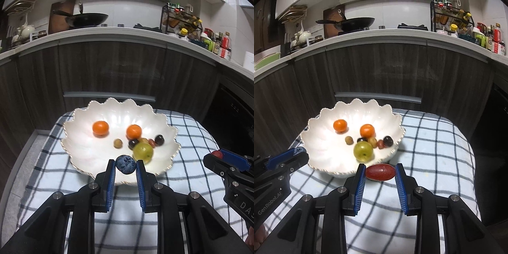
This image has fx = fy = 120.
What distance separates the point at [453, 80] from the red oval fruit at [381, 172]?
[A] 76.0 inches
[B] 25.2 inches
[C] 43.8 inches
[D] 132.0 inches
[B]
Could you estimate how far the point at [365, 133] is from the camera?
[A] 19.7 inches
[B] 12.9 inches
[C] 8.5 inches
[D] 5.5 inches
[B]
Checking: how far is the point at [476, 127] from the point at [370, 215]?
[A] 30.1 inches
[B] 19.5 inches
[A]
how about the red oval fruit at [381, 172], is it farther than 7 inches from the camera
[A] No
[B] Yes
[A]
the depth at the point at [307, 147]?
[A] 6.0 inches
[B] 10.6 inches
[B]
